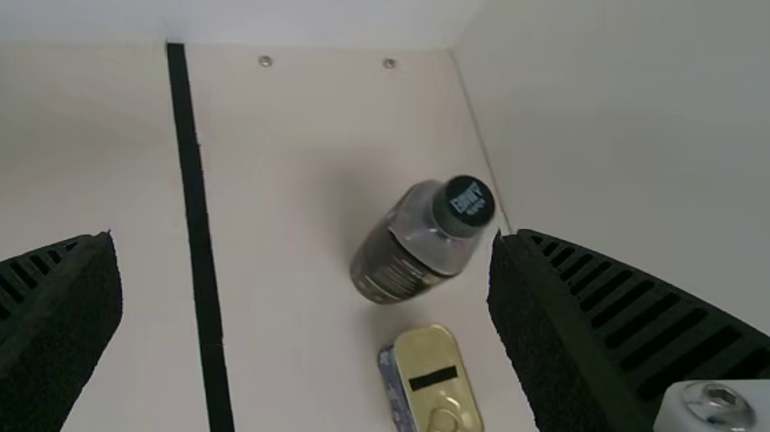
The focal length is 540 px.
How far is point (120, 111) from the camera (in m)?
0.486
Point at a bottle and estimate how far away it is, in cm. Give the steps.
Pixel: (420, 246)
Opposite edges: (391, 210), (458, 272)
Span in pixels = √((458 - 391)² + (272 - 210)²) = 91 px
Real span ≈ 6.4 cm
Distance from the camera = focal length · real span / span in pixels = 540 · 6.4 / 91 = 38.0 cm
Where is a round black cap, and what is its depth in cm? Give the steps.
Pixel: (463, 206)
Opposite edges: (441, 229), (485, 185)
Span in pixels = √((485 - 441)² + (229 - 185)²) = 62 px
Real span ≈ 4.2 cm
Distance from the camera = focal length · real span / span in pixels = 540 · 4.2 / 62 = 36.6 cm
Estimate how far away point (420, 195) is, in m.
0.383
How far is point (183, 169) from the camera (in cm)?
48.2
